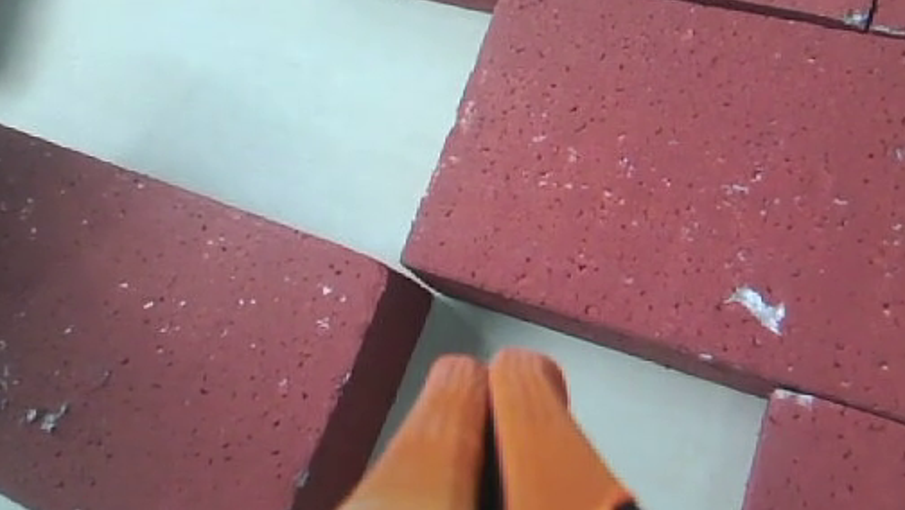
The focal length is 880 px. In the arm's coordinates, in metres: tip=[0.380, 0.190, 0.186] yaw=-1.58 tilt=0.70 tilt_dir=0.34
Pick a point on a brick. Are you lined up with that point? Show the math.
Brick: pixel (153, 358)
Going straight down, the gripper lands at: (646, 444)
Error right in the image ≈ -0.162 m
Error up in the image ≈ 0.027 m
Image right, in the arm's axes = (cos(yaw), sin(yaw)) = (cos(-1.58), sin(-1.58)) = (-0.009, -1.000)
Image up, in the arm's axes = (-sin(yaw), cos(yaw)) = (1.000, -0.009)
Move = error right · image right + error up · image up = -0.162 · (-0.009, -1.000) + 0.027 · (1.000, -0.009) = (0.028, 0.162) m
Target = tip + move = (0.380, 0.190) + (0.028, 0.162) = (0.408, 0.352) m
Length of the move = √(0.028² + 0.162²) = 0.164 m
Lined up (within 0.02 m)? 0.164 ≥ 0.02, so no
